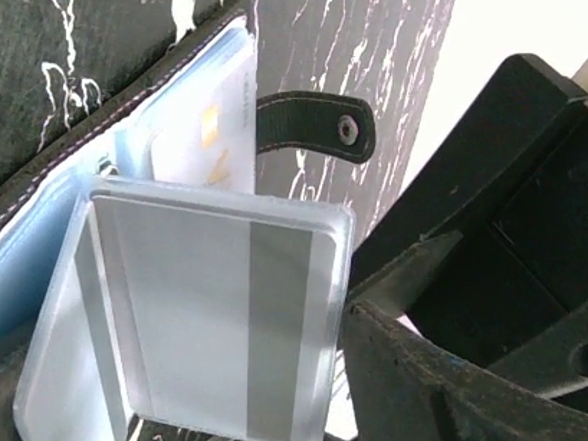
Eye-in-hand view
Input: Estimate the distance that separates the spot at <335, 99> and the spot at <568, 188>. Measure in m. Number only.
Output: 0.072
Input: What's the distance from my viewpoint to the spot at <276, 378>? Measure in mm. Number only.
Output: 152
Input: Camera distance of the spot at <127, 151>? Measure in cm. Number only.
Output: 14.1
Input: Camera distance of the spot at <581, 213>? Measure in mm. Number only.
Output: 177
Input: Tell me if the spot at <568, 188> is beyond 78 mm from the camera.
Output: yes
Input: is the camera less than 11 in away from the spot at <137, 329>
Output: yes
